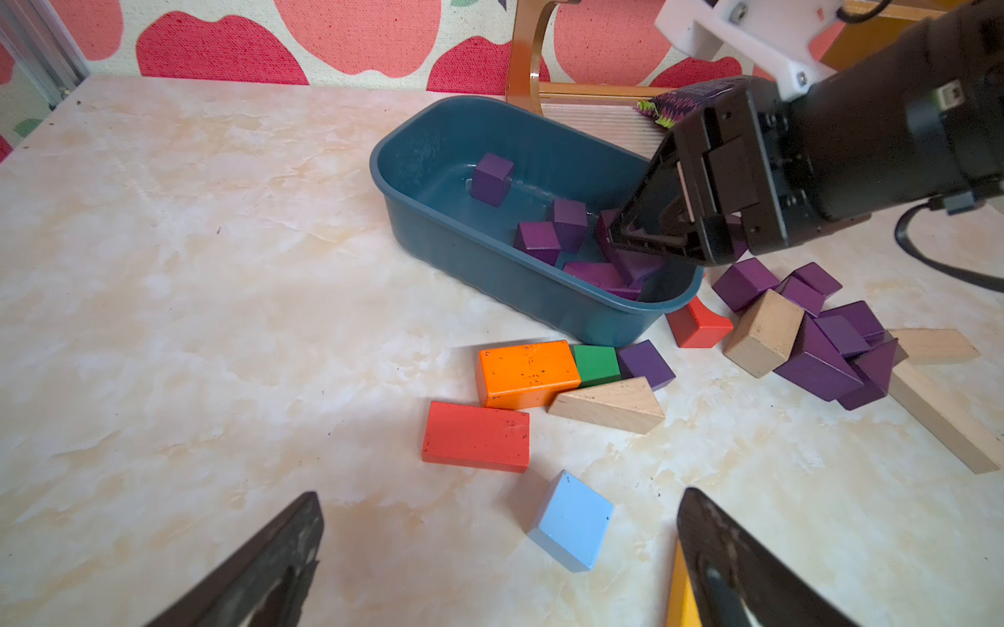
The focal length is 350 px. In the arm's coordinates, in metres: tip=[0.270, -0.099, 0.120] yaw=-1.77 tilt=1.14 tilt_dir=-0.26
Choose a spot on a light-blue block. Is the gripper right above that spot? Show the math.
Light-blue block: pixel (573, 514)
Spot straight below the gripper: (468, 550)
Offset right in the picture: about 0.049 m
Offset up in the picture: about 0.012 m
Picture right, in the arm's axes = (cos(yaw), sin(yaw)) = (cos(-1.77), sin(-1.77)) = (-0.198, -0.980)
Picture up, in the arm's axes = (-sin(yaw), cos(yaw)) = (0.980, -0.198)
Move = offset right * picture right + offset up * picture up = 0.049 * (-0.198, -0.980) + 0.012 * (0.980, -0.198) = (0.002, -0.050) m
Goal = tip + move = (0.270, -0.099) + (0.002, -0.050) = (0.272, -0.149) m
Distance to move = sqrt(0.002^2 + (-0.050)^2) = 0.050 m
Lined up (within 0.02 m)? 0.050 >= 0.02, so no
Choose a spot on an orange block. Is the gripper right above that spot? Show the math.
Orange block: pixel (524, 375)
Spot straight below the gripper: (468, 550)
Offset right in the picture: about 0.028 m
Offset up in the picture: about 0.080 m
Picture right, in the arm's axes = (cos(yaw), sin(yaw)) = (cos(-1.77), sin(-1.77)) = (-0.198, -0.980)
Picture up, in the arm's axes = (-sin(yaw), cos(yaw)) = (0.980, -0.198)
Move = offset right * picture right + offset up * picture up = 0.028 * (-0.198, -0.980) + 0.080 * (0.980, -0.198) = (0.073, -0.043) m
Goal = tip + move = (0.270, -0.099) + (0.073, -0.043) = (0.343, -0.142) m
Distance to move = sqrt(0.073^2 + (-0.043)^2) = 0.085 m
Lined up (within 0.02 m)? 0.085 >= 0.02, so no
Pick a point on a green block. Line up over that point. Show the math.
Green block: pixel (597, 367)
Spot straight below the gripper: (468, 550)
Offset right in the picture: about 0.081 m
Offset up in the picture: about 0.096 m
Picture right, in the arm's axes = (cos(yaw), sin(yaw)) = (cos(-1.77), sin(-1.77)) = (-0.198, -0.980)
Picture up, in the arm's axes = (-sin(yaw), cos(yaw)) = (0.980, -0.198)
Move = offset right * picture right + offset up * picture up = 0.081 * (-0.198, -0.980) + 0.096 * (0.980, -0.198) = (0.078, -0.098) m
Goal = tip + move = (0.270, -0.099) + (0.078, -0.098) = (0.348, -0.197) m
Distance to move = sqrt(0.078^2 + (-0.098)^2) = 0.125 m
Lined up already (within 0.02 m)? 0.125 >= 0.02, so no
